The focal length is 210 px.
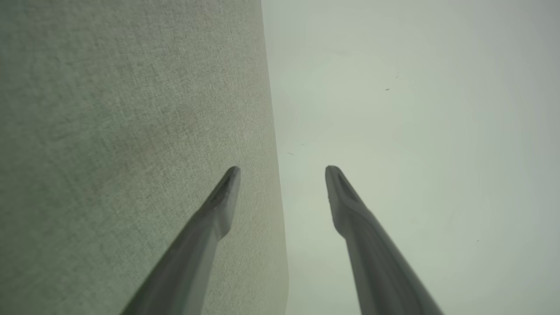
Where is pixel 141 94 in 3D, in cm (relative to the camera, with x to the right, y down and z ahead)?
(-7.5, -3.9, 11.2)

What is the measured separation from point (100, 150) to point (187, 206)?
70mm

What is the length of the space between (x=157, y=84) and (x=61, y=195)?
0.074 metres

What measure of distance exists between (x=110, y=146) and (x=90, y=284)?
0.215 feet

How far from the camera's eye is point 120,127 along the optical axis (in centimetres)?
10.2

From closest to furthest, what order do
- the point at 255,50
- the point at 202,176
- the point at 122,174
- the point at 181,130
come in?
the point at 122,174, the point at 181,130, the point at 202,176, the point at 255,50

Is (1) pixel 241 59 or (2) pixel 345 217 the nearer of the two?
(2) pixel 345 217

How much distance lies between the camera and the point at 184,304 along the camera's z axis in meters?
0.055

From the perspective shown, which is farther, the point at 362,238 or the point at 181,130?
the point at 181,130

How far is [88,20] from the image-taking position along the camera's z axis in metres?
0.084

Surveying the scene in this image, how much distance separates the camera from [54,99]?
0.076 metres

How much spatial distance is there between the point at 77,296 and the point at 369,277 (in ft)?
0.407

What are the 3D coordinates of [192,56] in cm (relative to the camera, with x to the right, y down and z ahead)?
(-6.3, -7.8, 14.8)

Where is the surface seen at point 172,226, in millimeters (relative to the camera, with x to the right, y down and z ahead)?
(-72, 40, 139)

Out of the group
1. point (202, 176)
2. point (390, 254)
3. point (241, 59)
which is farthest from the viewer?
point (241, 59)

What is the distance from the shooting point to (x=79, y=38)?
0.082m

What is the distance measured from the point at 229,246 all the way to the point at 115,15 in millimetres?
206

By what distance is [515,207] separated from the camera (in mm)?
491

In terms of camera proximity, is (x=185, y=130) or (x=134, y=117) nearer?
(x=134, y=117)

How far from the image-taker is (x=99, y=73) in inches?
3.58

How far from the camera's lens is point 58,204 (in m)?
0.081

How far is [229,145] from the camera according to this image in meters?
0.210

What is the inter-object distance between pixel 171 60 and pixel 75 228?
4.11 inches
